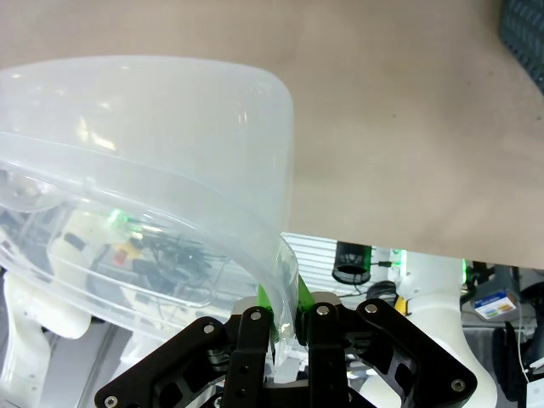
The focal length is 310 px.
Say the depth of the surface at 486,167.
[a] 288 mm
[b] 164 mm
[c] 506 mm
a
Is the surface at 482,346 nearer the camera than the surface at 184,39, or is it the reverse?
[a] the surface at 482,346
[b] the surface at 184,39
b
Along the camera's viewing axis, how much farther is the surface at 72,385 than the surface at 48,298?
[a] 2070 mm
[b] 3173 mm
a
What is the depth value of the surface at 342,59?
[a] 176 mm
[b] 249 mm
b
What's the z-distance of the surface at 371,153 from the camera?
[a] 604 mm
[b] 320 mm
b
